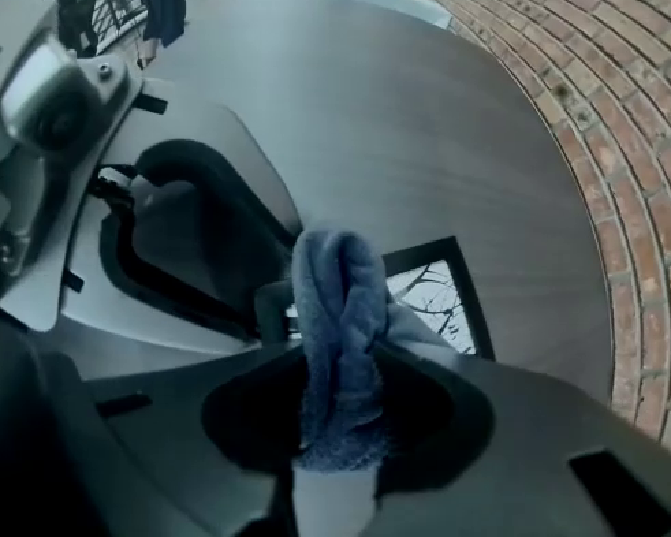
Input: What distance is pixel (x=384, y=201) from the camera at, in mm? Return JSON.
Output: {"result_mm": 159}
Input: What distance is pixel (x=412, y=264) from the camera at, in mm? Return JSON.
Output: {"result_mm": 144}
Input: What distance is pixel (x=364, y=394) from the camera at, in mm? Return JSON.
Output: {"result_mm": 97}
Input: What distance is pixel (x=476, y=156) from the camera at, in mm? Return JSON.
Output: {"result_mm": 192}
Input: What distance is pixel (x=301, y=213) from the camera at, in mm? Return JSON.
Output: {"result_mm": 147}
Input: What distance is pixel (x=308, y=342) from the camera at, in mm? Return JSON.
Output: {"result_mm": 89}
